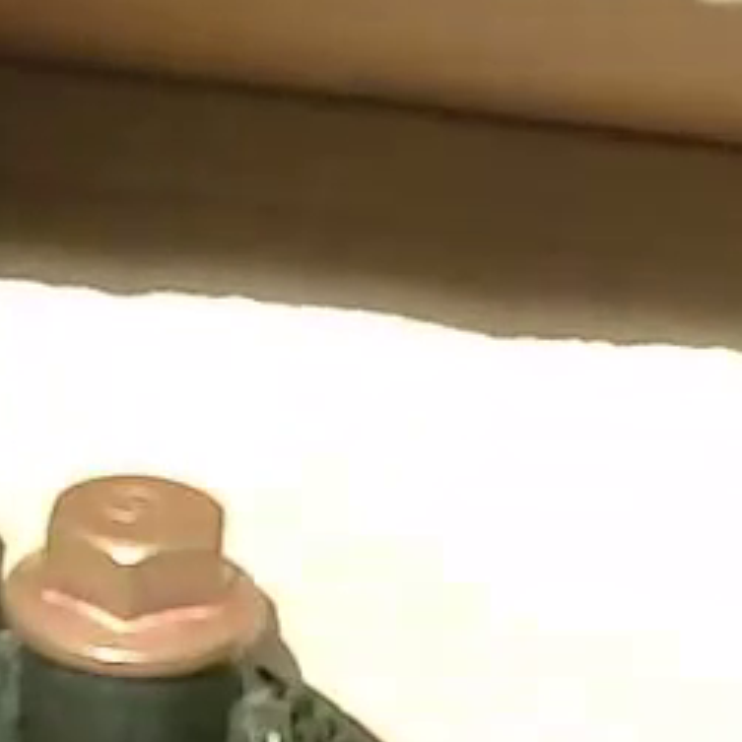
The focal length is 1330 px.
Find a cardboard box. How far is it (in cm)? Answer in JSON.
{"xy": [610, 320], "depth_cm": 13.4}
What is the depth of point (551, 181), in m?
0.132
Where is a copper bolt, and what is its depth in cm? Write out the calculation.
Position in the image: (137, 589)
Endpoints: (10, 576), (246, 576)
Apparent span = 246 - 10 = 236 px
Real span: about 2.0 cm
Distance from the camera = focal length * real span / apparent span = 1330 * 2.0 / 236 = 11.3 cm
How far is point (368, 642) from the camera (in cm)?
13.5
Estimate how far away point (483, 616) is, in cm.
13.6
